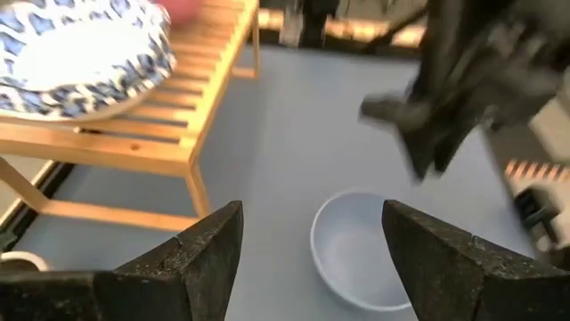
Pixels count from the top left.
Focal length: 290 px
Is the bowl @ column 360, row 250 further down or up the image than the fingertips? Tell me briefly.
The bowl @ column 360, row 250 is further down in the image.
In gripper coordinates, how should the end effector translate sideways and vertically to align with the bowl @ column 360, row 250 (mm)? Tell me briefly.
Move the gripper 91 millimetres right and 199 millimetres down.
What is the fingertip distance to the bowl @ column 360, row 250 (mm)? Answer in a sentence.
The separation between the fingertips and the bowl @ column 360, row 250 measures 328 millimetres.
